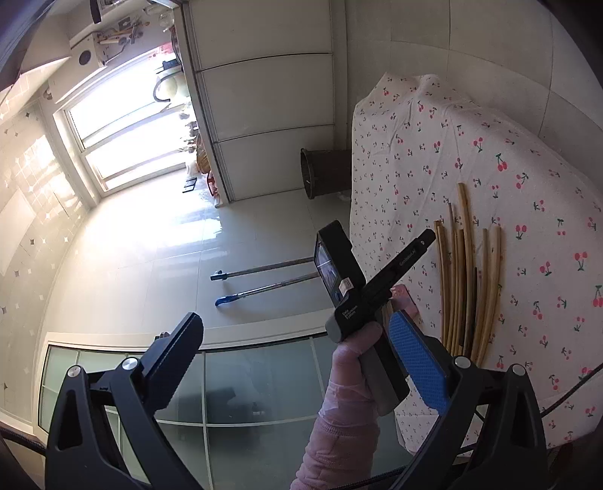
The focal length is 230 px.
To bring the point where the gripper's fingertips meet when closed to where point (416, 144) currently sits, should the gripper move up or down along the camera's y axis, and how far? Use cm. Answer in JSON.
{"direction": "up", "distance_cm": 19.1}

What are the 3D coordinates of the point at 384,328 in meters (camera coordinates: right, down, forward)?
(0.093, 0.084, 0.227)

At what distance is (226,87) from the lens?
0.856 meters

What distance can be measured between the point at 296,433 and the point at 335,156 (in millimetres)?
1112

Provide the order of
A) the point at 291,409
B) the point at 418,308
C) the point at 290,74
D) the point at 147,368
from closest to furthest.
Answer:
the point at 147,368, the point at 418,308, the point at 291,409, the point at 290,74

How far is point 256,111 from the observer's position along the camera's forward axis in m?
0.986

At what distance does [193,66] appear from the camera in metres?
0.734

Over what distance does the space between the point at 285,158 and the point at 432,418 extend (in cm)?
128.4

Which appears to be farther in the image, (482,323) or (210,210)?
(210,210)

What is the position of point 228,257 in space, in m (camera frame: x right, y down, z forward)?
(-0.335, 0.037, 1.098)

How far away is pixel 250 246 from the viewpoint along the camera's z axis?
1133mm

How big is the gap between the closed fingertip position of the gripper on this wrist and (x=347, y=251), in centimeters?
13.0

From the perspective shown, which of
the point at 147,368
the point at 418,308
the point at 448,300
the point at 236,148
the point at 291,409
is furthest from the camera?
the point at 236,148

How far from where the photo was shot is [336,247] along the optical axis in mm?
246

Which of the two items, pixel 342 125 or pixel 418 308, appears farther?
pixel 342 125

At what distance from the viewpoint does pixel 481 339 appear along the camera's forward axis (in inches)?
8.02

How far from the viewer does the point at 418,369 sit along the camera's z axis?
77 mm

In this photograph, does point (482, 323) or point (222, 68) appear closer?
point (482, 323)

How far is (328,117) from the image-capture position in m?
1.077

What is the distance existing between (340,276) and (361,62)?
1032 mm

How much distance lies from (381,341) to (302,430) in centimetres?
50.4

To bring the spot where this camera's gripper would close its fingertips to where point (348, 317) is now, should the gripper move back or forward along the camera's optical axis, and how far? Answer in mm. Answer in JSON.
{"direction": "forward", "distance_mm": 76}

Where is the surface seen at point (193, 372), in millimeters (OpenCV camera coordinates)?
(-347, 410, 641)

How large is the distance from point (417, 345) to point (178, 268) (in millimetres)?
1187

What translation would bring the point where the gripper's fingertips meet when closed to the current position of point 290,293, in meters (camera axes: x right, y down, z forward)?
(-0.031, 0.144, 0.813)

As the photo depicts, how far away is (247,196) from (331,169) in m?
0.581

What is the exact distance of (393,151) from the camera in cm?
33.9
